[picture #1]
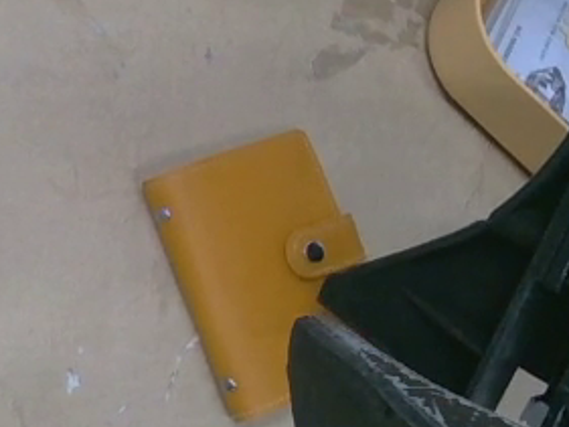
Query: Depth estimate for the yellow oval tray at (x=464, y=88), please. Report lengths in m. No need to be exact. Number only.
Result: 0.43
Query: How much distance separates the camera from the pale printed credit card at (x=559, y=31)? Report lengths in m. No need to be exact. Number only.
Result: 0.44
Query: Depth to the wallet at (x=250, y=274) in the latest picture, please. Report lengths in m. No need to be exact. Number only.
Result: 0.36
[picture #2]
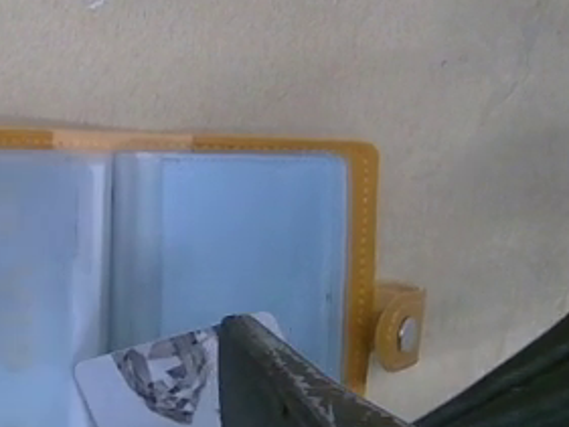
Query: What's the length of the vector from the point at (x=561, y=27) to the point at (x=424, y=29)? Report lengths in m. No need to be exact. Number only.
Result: 0.06
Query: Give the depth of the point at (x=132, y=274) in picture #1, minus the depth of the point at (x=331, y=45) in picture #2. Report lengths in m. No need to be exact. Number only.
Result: 0.09
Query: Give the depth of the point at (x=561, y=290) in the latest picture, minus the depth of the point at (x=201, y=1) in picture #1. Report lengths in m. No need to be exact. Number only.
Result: -0.07
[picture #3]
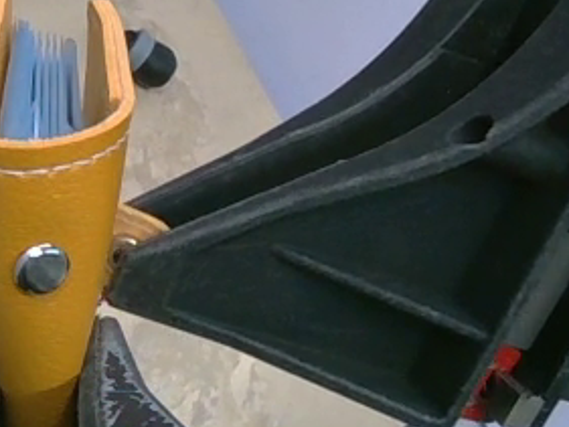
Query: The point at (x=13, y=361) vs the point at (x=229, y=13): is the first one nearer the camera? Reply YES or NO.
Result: YES.
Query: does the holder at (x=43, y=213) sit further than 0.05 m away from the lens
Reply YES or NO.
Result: YES.
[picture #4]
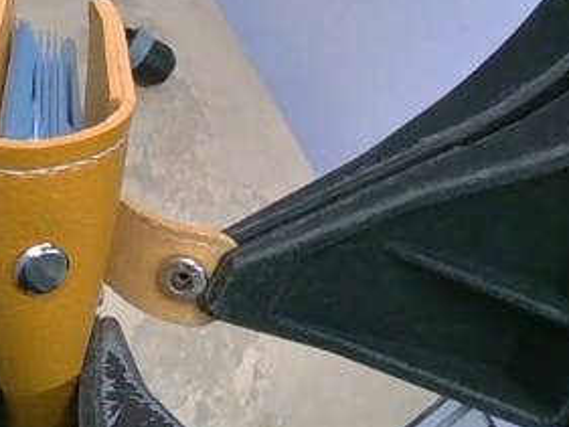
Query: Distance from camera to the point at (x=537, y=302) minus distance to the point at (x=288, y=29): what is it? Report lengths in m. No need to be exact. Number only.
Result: -0.69
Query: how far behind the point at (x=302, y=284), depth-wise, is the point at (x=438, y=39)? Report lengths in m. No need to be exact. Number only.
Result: 0.62
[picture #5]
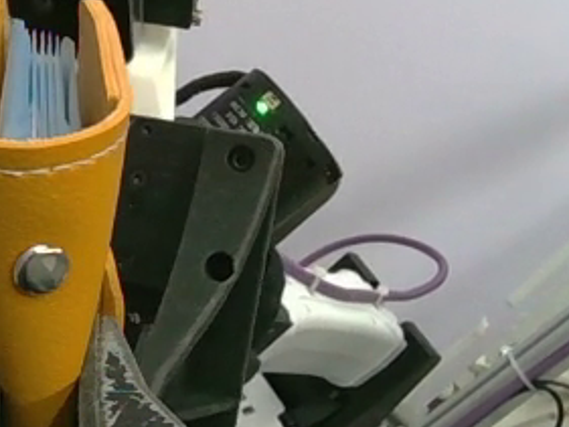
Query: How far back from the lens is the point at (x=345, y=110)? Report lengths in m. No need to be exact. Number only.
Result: 0.83
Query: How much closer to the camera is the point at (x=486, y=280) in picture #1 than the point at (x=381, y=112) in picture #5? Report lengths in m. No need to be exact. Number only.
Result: 0.54
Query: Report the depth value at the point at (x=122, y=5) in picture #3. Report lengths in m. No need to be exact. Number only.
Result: 0.78
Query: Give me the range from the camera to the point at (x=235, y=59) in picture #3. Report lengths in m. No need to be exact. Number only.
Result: 0.87
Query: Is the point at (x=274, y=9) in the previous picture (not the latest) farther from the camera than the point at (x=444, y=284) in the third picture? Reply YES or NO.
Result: YES.
